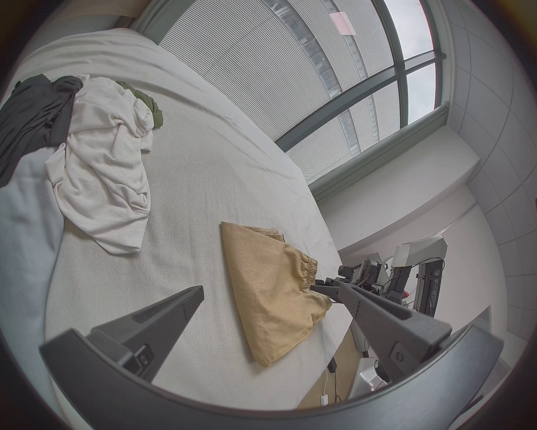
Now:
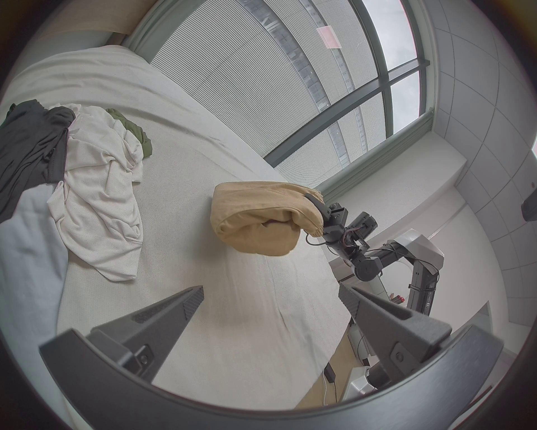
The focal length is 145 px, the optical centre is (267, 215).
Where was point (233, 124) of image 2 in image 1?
[244, 106]
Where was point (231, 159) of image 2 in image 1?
[243, 138]
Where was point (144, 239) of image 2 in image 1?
[152, 209]
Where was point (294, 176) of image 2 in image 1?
[304, 162]
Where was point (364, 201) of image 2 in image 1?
[374, 191]
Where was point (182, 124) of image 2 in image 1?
[193, 100]
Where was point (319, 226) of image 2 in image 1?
moved
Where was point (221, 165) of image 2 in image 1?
[233, 143]
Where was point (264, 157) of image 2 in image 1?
[275, 141]
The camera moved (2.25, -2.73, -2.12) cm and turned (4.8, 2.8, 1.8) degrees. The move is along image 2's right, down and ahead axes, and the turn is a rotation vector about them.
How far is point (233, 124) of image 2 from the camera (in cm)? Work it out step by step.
In image 1: (244, 106)
Lens distortion: too large to triangulate
Estimated depth ≈ 108.9 cm
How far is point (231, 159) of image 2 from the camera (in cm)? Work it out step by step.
In image 1: (243, 138)
Lens distortion: small
With the camera's turn undone = (243, 138) rotated by (-4.8, -2.8, -1.8) degrees = (235, 153)
Parallax in y = 153 − 159 = -6 px, too small to triangulate
Estimated depth ≈ 63.7 cm
